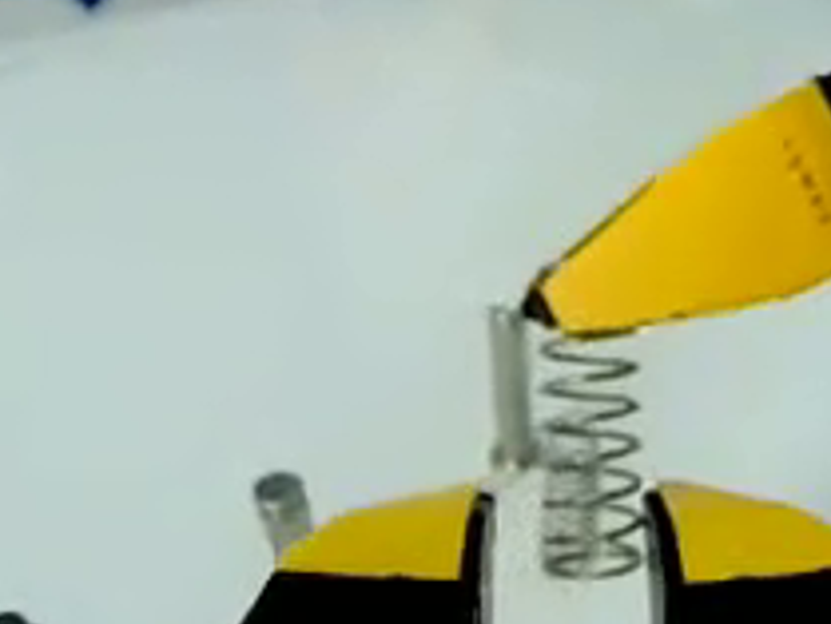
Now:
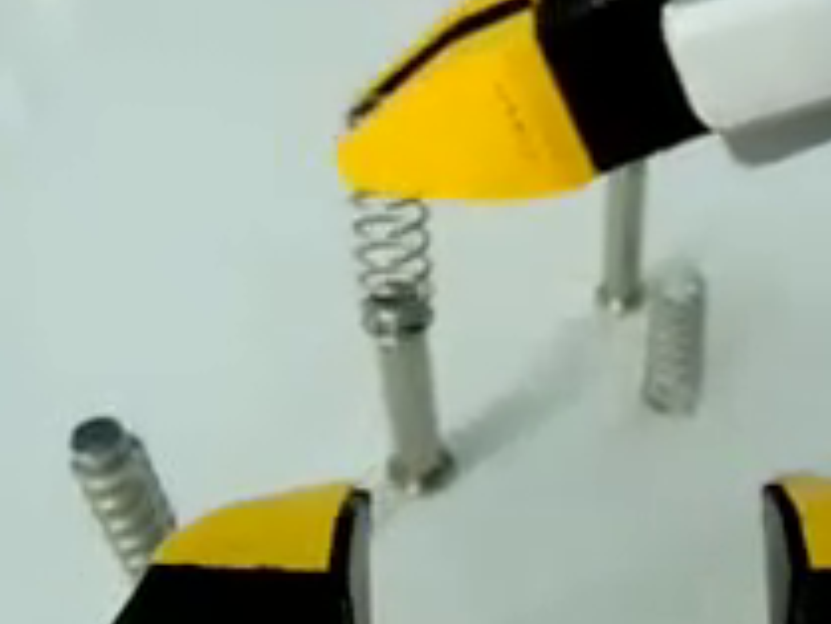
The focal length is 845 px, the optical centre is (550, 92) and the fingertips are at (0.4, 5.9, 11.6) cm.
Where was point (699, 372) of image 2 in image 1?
[608, 532]
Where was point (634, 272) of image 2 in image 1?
[527, 432]
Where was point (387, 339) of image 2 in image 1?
[273, 524]
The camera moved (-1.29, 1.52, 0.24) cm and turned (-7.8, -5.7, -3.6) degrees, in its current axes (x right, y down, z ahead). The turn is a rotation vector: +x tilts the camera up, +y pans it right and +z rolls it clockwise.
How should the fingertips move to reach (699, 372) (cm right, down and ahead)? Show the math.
In image 1: (608, 532)
Lens distortion: too large to triangulate
Depth ≈ 22.9 cm
Right of the camera ≈ 4.2 cm
Down from the camera ≈ 8.0 cm
Offset = (right, down, depth) - fingertips = (4.2, 8.0, 22.9) - (0.4, 5.9, 11.6) = (3.8, 2.1, 11.3) cm
Is that point where the fingertips would close? no
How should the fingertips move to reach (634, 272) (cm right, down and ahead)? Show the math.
In image 1: (527, 432)
Lens distortion: too large to triangulate
Depth ≈ 25.7 cm
Right of the camera = (x - centre x) × depth / focal length = (634 - 550) × 25.7 / 845 = 2.6 cm
Down from the camera = (y - centre y) × depth / focal length = (272 - 92) × 25.7 / 845 = 5.5 cm
Offset = (right, down, depth) - fingertips = (2.6, 5.5, 25.7) - (0.4, 5.9, 11.6) = (2.2, -0.4, 14.1) cm
Is that point where the fingertips would close? no
